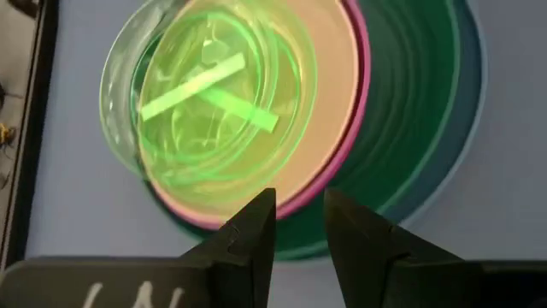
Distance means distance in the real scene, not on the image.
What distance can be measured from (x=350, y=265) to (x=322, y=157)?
8.5cm

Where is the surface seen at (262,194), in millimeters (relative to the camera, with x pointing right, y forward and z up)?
(-5, 98, -13)

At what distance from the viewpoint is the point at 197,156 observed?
0.20m

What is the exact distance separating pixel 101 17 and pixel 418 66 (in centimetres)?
38.7

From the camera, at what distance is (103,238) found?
27.7 centimetres

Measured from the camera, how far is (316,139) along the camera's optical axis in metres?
0.16

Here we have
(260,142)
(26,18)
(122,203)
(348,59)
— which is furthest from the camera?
(26,18)

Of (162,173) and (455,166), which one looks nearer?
(455,166)

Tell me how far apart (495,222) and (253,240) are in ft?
0.54

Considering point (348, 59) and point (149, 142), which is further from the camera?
point (149, 142)

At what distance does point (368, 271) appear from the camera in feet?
0.22

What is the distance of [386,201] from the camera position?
15.3cm

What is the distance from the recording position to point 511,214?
0.517 feet

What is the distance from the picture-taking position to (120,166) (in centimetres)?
28.9

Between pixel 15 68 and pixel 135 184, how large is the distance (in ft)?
0.97

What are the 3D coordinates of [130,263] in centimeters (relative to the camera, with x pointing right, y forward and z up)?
(-1.8, 3.5, -1.3)

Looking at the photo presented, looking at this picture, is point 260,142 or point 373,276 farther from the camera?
point 260,142

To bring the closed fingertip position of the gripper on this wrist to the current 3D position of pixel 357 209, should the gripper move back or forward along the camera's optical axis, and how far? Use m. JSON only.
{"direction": "back", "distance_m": 0.025}

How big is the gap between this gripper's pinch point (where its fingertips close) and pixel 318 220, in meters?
0.06

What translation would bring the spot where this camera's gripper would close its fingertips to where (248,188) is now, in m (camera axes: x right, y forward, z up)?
(-0.028, 0.070, -0.002)

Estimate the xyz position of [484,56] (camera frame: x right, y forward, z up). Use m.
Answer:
(0.136, 0.178, 0.065)

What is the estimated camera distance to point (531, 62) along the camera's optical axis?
170 millimetres

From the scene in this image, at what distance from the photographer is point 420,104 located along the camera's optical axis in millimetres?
160

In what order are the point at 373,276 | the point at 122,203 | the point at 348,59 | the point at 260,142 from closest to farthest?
the point at 373,276, the point at 348,59, the point at 260,142, the point at 122,203

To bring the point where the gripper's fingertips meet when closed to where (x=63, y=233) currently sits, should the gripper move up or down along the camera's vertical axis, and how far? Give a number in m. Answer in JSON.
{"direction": "down", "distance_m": 0.066}

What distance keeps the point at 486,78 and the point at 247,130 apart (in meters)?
0.16

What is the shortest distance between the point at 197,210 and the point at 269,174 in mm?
57
